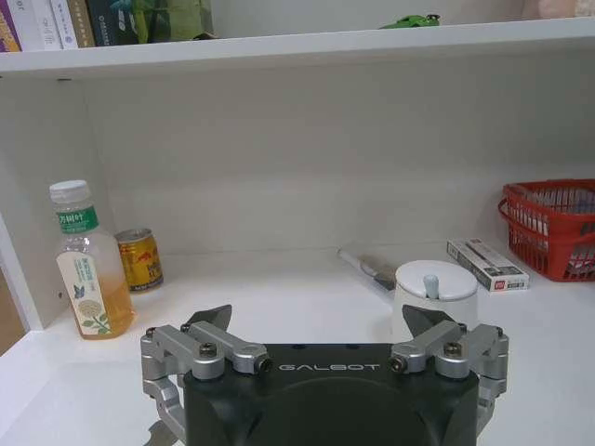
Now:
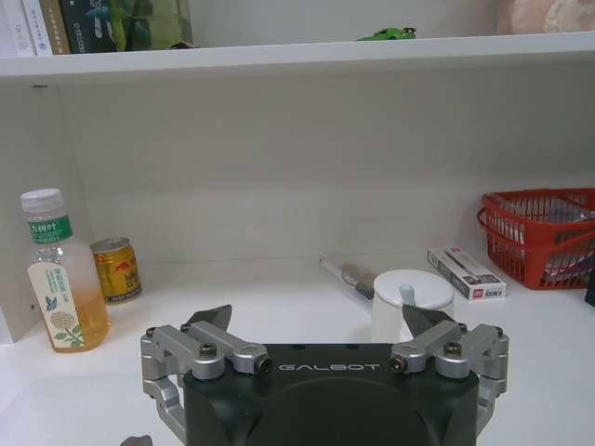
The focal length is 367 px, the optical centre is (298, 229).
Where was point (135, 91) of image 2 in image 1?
[155, 83]
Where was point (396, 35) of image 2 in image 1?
[419, 23]
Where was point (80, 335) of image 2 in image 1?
[106, 323]
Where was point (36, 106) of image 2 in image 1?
[61, 99]
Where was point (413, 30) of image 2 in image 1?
[437, 16]
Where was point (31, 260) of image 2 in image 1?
[59, 249]
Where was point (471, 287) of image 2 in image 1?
[493, 279]
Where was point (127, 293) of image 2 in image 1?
[150, 282]
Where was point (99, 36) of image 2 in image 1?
[123, 29]
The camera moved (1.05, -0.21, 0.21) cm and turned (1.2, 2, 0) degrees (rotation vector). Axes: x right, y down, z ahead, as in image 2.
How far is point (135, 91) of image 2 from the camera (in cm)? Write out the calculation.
In image 1: (155, 83)
Lens distortion: small
Corrected for the turn = (155, 83) rotated by (-1.2, -2, 0) degrees = (141, 90)
Parallax in x = 141 - 135 = 6 px, too small to triangulate
Depth by eye: about 60.8 cm
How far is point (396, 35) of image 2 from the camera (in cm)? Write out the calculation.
In image 1: (419, 23)
Lens distortion: small
Corrected for the turn = (419, 23) rotated by (-1.2, -2, 0) degrees = (404, 35)
Parallax in x = 404 - 396 = 8 px, too small to triangulate
Depth by eye: about 43.9 cm
